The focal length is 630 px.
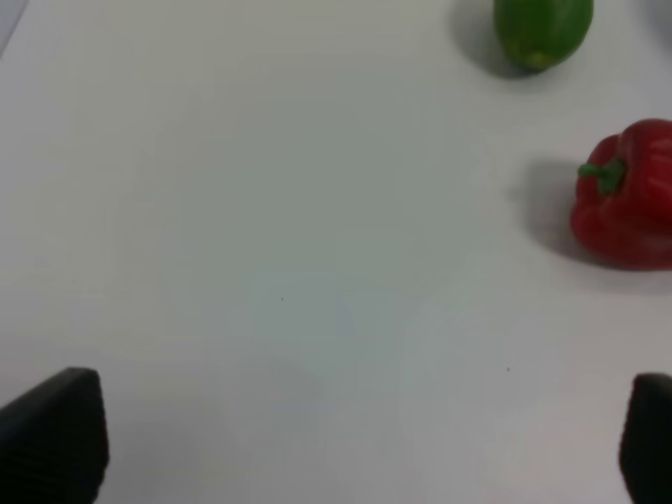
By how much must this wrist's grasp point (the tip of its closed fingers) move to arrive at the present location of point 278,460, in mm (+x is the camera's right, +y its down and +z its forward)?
(-37, 79, 218)

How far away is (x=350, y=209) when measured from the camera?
0.415m

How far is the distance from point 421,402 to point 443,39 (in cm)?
28.2

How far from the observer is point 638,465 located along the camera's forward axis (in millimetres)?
117

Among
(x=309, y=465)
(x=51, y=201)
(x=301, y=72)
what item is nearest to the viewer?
(x=309, y=465)

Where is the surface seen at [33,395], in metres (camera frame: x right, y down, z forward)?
(-0.051, 0.023, 0.107)

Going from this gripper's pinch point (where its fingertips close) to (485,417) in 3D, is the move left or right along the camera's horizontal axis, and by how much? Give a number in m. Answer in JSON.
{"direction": "right", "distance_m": 0.077}

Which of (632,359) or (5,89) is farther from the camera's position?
(5,89)

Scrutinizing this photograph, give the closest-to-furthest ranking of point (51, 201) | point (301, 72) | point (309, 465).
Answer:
point (309, 465), point (51, 201), point (301, 72)

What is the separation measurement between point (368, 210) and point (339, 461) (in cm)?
15.9

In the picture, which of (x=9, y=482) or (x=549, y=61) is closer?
(x=9, y=482)

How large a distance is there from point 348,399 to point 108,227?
18.3 cm

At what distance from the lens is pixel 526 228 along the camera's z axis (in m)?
0.415

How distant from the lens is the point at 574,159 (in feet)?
1.447

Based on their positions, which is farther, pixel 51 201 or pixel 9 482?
pixel 51 201

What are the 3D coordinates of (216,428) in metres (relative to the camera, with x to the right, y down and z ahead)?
(-0.068, 0.094, 0.349)

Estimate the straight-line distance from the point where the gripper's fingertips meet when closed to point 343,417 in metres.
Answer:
0.238

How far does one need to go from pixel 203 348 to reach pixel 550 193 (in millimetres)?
246

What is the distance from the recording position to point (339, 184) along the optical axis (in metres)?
0.424

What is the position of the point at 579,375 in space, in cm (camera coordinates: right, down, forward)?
(13.7, 6.9, 37.0)

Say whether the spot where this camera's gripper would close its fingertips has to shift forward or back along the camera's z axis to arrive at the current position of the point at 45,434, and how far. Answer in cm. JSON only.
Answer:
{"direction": "back", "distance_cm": 2.1}

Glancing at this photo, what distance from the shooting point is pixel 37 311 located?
14.69 inches

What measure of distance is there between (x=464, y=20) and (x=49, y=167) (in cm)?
32.3

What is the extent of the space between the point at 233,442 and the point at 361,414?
7.1 centimetres

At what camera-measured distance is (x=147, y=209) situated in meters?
0.407

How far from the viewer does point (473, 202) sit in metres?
0.422

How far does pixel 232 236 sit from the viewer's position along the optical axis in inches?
15.82
